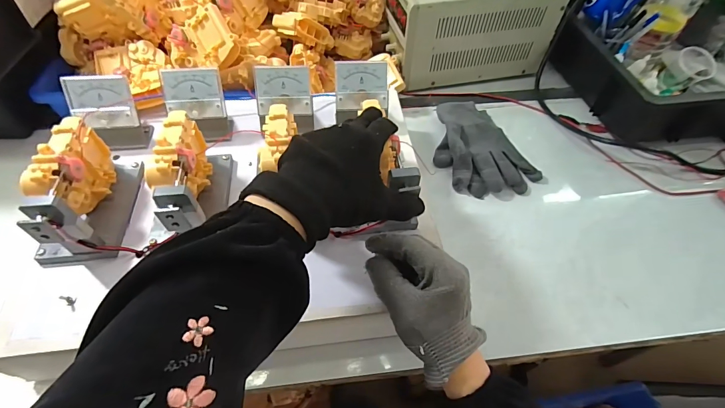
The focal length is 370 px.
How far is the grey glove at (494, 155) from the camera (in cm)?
53.3
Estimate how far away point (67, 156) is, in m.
0.333
